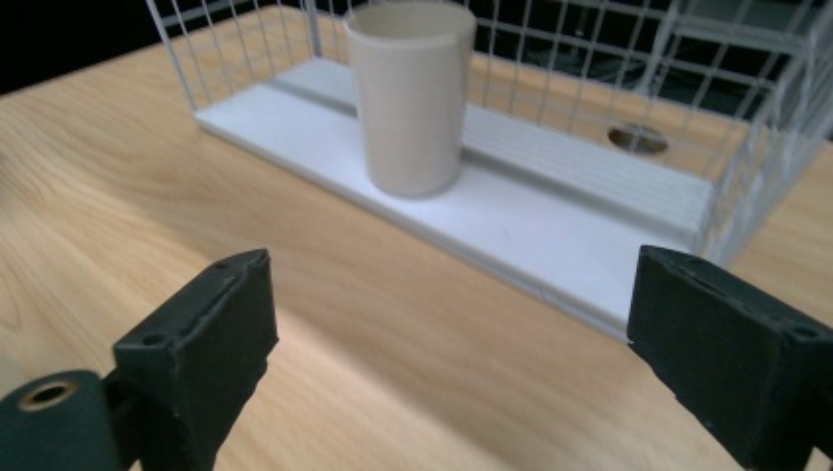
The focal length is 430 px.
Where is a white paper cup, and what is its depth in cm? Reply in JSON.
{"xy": [403, 138], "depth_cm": 25.0}
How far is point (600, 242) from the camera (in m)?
0.256
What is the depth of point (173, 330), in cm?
6.1
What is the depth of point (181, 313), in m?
0.065
